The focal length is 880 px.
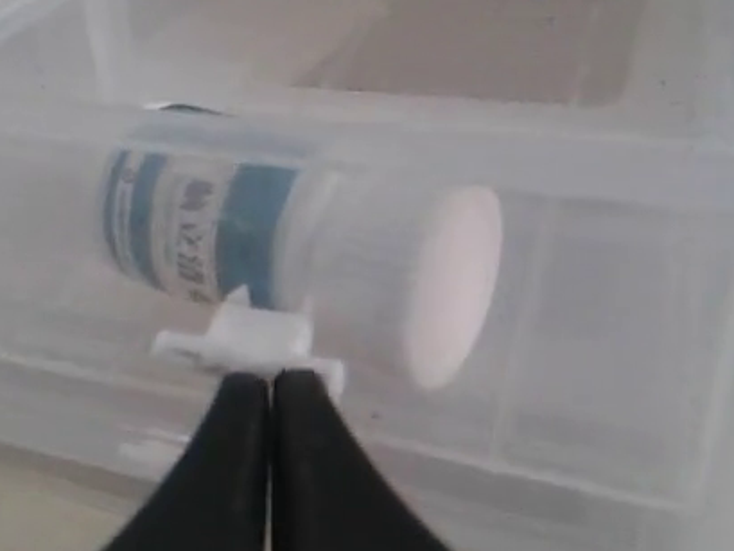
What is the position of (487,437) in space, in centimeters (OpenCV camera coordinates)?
(3.6, 4.8, 27.8)

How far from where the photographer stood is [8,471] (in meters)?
0.35

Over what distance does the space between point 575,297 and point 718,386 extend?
41 millimetres

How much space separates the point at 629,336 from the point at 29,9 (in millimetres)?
188

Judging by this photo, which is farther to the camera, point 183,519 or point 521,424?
point 521,424

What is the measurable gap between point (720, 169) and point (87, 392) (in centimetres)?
23.3

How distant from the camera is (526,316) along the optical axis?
0.26 meters

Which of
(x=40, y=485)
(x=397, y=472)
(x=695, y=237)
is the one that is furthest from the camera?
(x=40, y=485)

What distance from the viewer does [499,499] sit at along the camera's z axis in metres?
0.30

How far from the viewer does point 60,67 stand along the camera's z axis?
0.838 feet

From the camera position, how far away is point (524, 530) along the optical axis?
0.30 m

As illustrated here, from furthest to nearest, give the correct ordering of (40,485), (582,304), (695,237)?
(40,485), (582,304), (695,237)

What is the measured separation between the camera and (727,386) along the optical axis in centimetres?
23.9

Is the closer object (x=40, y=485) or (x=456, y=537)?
(x=456, y=537)

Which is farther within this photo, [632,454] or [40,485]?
[40,485]

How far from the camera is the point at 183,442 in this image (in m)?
0.32

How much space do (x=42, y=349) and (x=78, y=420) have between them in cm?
3.2

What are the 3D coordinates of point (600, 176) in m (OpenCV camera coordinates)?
(0.057, -0.024, 0.222)

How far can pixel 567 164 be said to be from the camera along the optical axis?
0.23 m

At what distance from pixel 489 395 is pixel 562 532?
5.4cm

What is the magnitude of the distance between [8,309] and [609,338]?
0.695ft

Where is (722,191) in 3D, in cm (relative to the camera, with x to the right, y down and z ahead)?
(8.1, -2.0, 21.3)

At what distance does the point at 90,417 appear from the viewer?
0.34 meters
